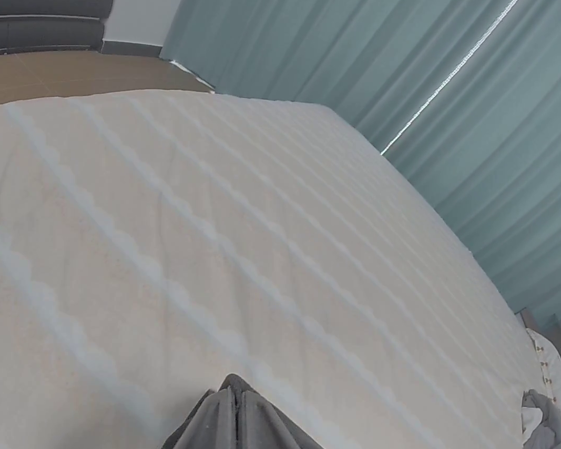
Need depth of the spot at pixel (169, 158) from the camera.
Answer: 300 millimetres.
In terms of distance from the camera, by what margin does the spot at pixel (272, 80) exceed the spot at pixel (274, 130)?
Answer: 997 millimetres.
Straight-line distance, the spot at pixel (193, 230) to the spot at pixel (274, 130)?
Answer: 389 millimetres.
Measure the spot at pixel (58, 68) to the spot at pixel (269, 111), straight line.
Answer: 1331 millimetres.
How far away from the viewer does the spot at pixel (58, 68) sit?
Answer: 1070 millimetres.
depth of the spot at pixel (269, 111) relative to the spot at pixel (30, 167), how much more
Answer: 491 millimetres.
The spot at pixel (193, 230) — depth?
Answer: 248 millimetres.
